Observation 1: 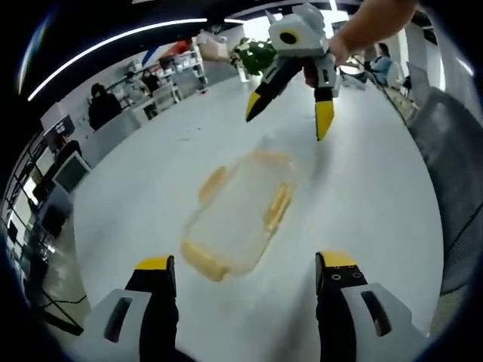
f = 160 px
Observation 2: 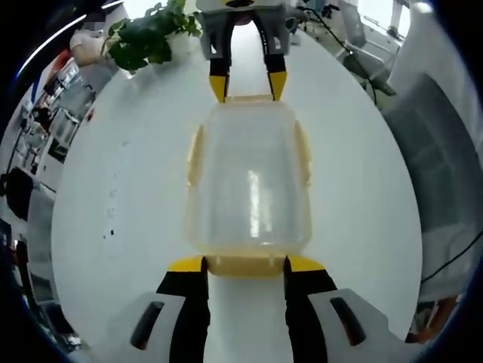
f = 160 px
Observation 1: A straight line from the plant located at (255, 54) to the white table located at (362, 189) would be 73.8 cm long.
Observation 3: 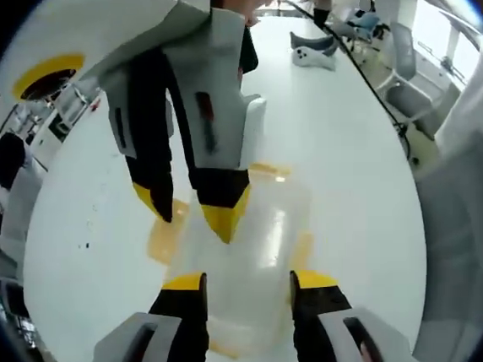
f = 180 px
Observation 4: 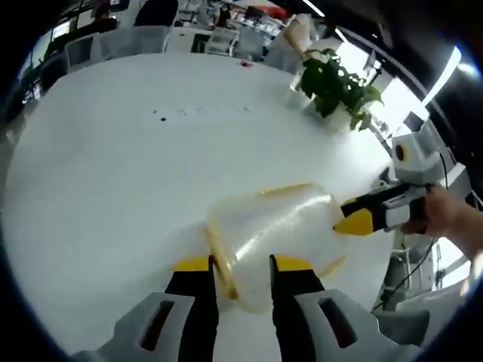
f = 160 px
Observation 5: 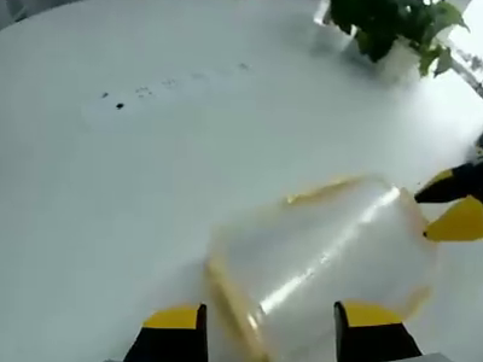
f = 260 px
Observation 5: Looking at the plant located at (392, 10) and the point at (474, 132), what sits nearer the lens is the plant located at (392, 10).
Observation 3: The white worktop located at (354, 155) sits 24.9 cm from the camera.
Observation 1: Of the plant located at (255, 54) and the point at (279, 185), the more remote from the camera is the plant located at (255, 54).
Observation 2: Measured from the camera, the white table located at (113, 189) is 25.2 cm away.
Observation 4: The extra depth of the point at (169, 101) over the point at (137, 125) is 6.9 cm.
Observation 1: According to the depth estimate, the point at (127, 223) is 23.1 cm from the camera.
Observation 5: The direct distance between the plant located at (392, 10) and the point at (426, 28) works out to 9.9 cm.
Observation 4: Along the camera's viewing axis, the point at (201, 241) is 17.8 cm out.
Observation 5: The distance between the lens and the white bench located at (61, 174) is 21.2 cm.
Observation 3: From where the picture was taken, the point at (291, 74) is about 39.6 cm away.
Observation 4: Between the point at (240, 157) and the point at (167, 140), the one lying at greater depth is the point at (240, 157).
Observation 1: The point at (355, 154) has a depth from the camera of 23.3 cm.
